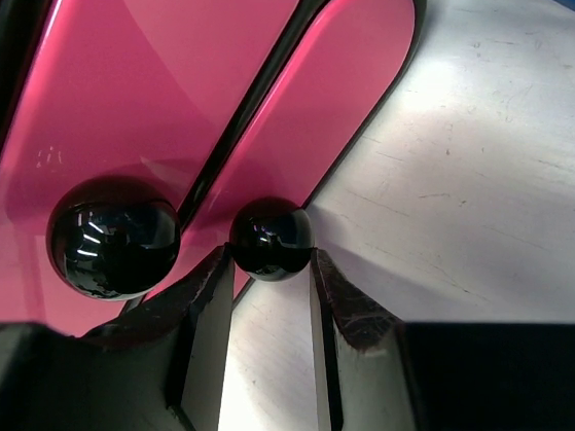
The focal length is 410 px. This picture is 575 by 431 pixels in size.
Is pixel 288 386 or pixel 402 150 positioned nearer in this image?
pixel 402 150

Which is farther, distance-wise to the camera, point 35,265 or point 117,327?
point 35,265

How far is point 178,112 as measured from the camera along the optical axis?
99 millimetres

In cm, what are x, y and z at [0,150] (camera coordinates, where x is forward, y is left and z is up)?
(8.1, 5.9, 1.3)

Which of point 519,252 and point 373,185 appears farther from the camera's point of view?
point 373,185

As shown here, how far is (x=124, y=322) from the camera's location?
8.1cm

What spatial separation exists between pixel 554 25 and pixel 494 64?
0.019m

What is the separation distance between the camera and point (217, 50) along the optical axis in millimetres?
94

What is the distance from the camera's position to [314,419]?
0.170 metres

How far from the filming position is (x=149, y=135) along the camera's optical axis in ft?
0.321

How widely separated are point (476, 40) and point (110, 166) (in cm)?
12.6

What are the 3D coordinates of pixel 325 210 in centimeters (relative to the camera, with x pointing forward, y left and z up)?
(17.2, -1.6, 0.2)

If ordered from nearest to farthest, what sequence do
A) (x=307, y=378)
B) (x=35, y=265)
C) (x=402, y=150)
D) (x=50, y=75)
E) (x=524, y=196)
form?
(x=50, y=75), (x=35, y=265), (x=524, y=196), (x=402, y=150), (x=307, y=378)

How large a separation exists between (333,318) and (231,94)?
62 mm

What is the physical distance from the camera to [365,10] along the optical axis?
112 mm

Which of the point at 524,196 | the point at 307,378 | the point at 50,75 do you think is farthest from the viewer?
the point at 307,378

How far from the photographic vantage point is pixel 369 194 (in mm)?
160

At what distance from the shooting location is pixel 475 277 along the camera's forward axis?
0.135 metres

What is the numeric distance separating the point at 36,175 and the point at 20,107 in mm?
16

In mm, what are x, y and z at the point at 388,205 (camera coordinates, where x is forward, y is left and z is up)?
(156, -39, 4)

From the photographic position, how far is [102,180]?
0.314 ft

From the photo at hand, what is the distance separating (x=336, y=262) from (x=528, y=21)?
0.354 ft

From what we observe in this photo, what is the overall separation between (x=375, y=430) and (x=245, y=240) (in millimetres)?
89
